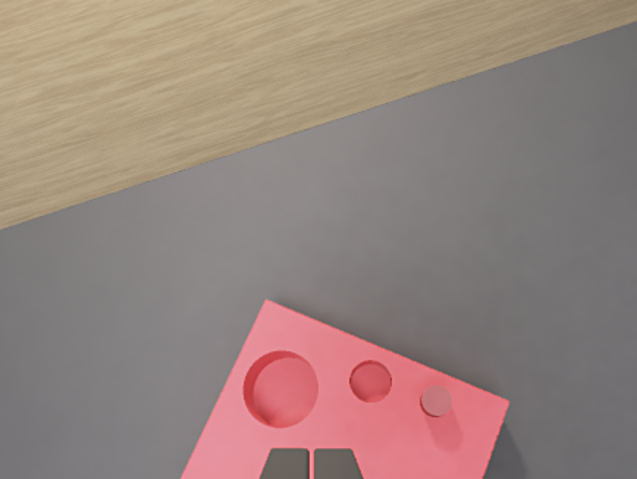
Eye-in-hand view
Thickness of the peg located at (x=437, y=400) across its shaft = 1.8 cm
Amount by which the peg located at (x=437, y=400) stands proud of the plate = 1.7 cm
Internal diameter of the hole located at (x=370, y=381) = 2.6 cm
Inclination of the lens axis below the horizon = 68°
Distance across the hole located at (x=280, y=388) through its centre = 4.8 cm
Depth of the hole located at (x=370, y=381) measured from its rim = 1.8 cm
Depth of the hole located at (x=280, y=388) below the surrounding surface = 3.1 cm
